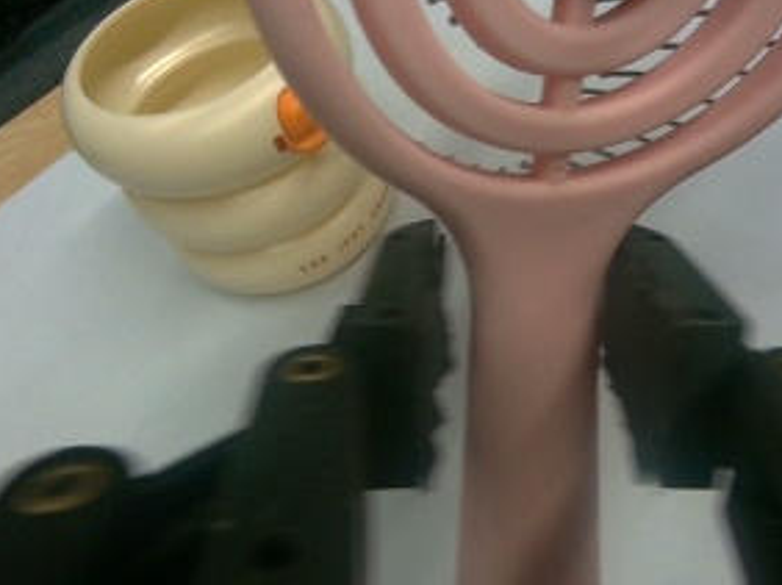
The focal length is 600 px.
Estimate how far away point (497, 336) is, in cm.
8.6
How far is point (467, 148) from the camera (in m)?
0.294
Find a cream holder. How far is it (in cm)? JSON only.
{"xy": [189, 126], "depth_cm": 18.4}
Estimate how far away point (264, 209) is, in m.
0.213
